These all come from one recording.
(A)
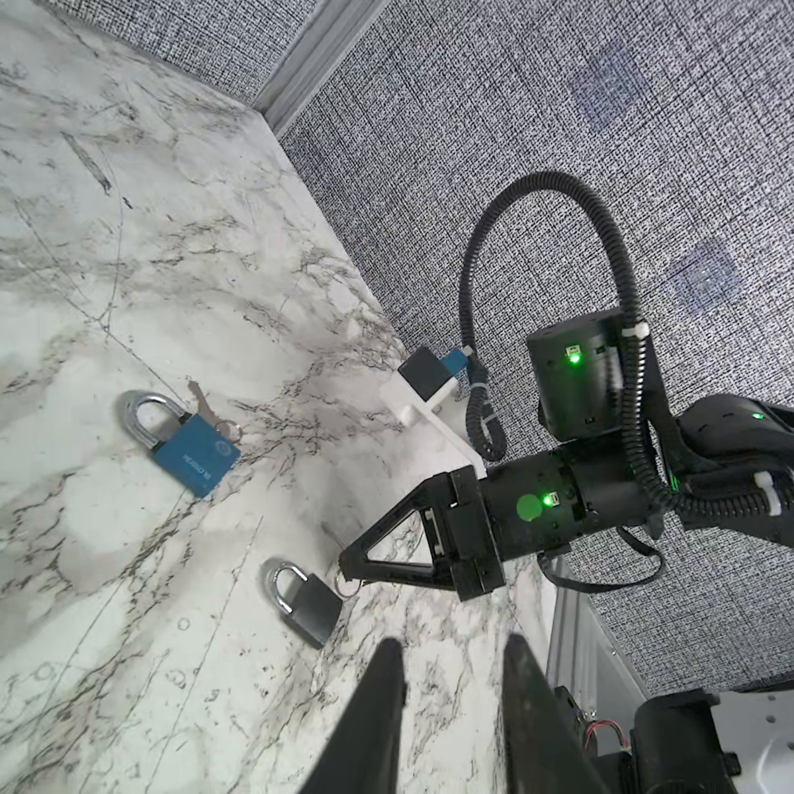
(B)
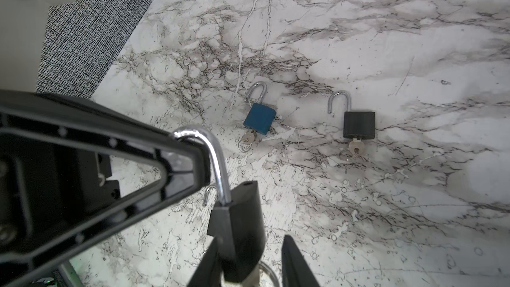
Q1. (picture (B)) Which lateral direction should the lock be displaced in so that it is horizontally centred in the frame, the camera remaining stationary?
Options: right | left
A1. left

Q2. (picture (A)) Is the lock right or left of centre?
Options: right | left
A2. left

